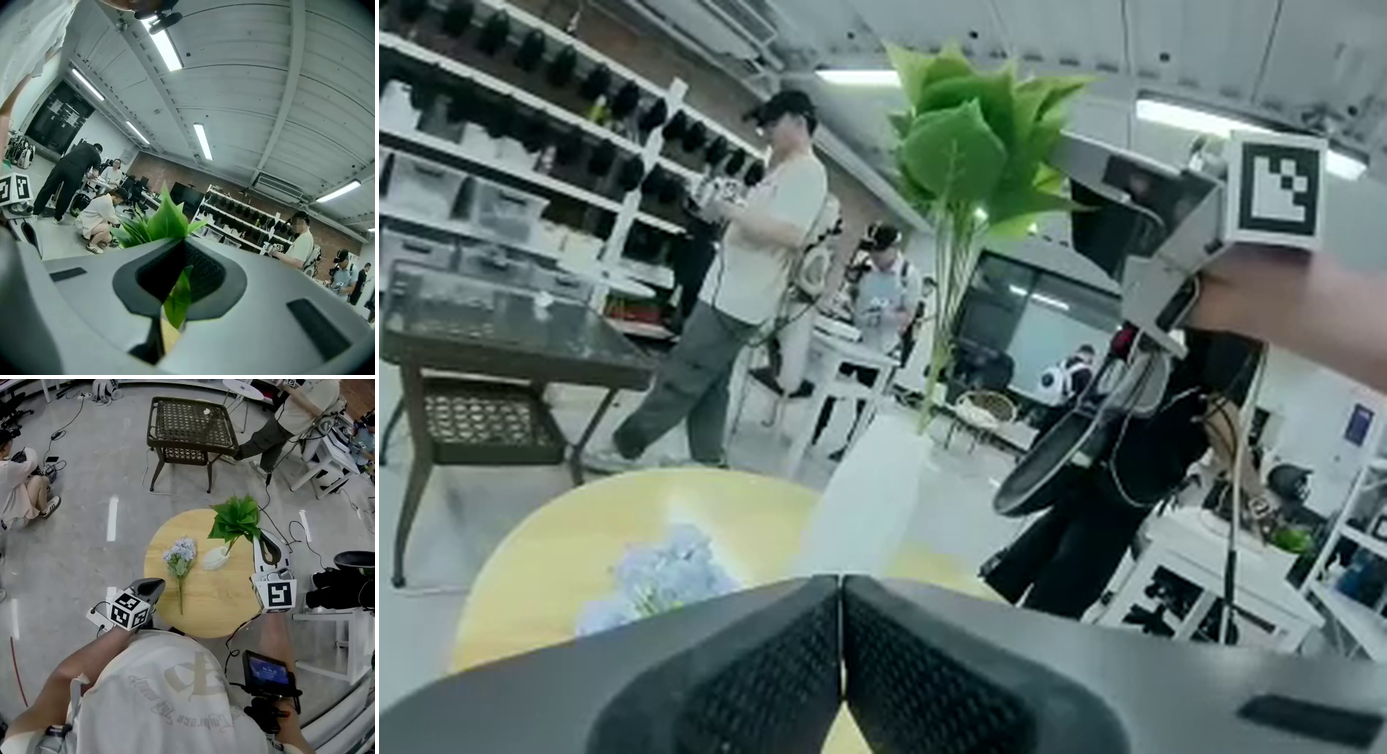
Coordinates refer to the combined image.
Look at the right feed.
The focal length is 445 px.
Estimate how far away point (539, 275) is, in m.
2.563
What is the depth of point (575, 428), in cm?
184.5
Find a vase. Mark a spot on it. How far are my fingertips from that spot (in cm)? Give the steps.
Where the fingertips would meet: at (861, 563), depth ≈ 11.0 cm
Vase: at (869, 493), depth ≈ 31.6 cm
Ahead = object depth − fingertip depth = 31.6 − 11.0 = 20.6 cm
Right of the fingertips ≈ 2.0 cm
Down from the fingertips ≈ 4.5 cm
Distance = √(ahead² + right² + down²) = √(20.6² + 2.0² + 4.5²) = 21.2 cm
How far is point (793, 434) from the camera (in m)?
2.919
